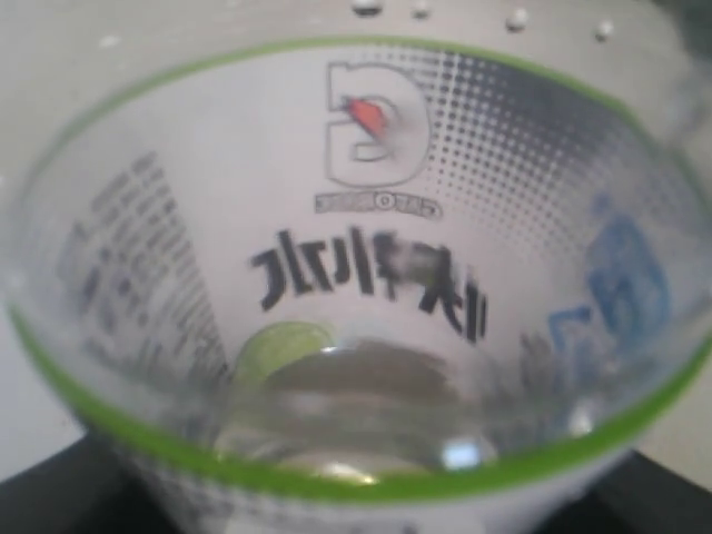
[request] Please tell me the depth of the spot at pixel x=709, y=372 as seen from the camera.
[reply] The camera is 0.206m from the spot at pixel x=709, y=372.
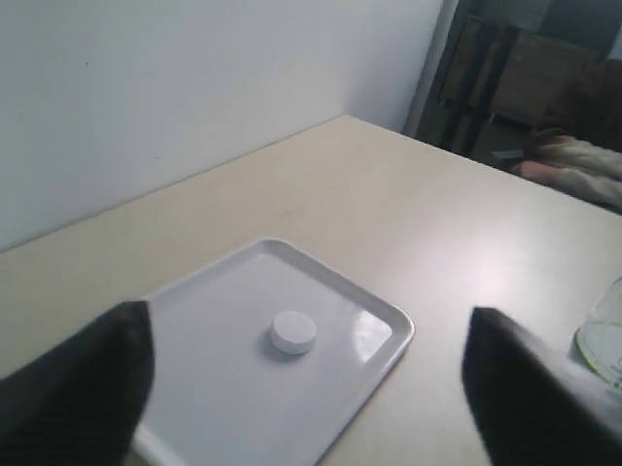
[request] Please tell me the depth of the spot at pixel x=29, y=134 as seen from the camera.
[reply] The camera is 0.427m from the spot at pixel x=29, y=134.
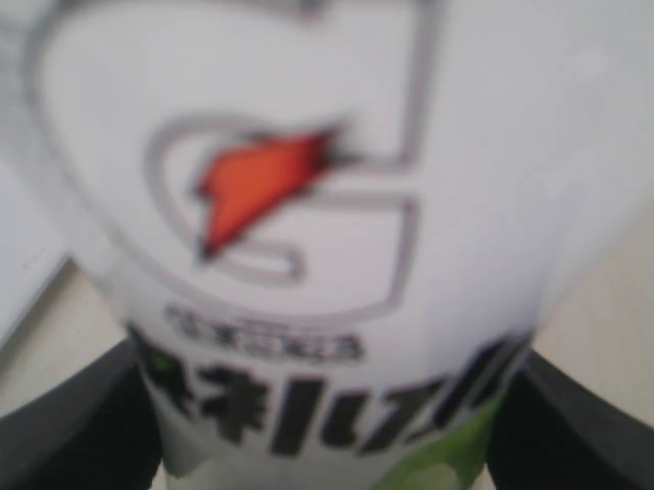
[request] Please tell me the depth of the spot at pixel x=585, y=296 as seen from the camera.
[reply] The camera is 0.172m from the spot at pixel x=585, y=296.
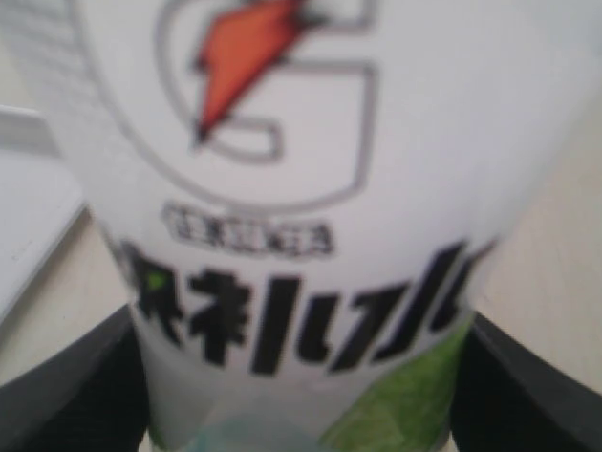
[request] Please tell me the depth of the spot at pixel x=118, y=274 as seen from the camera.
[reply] The camera is 0.172m from the spot at pixel x=118, y=274.
